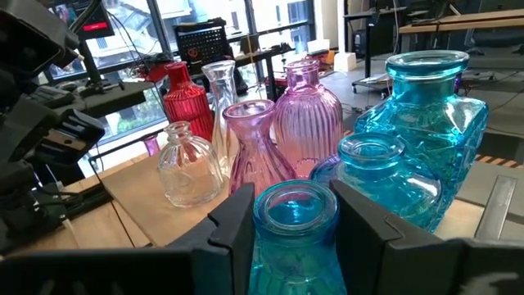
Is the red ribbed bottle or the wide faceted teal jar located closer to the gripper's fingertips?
The wide faceted teal jar
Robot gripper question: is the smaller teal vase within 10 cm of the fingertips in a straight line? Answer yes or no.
Yes
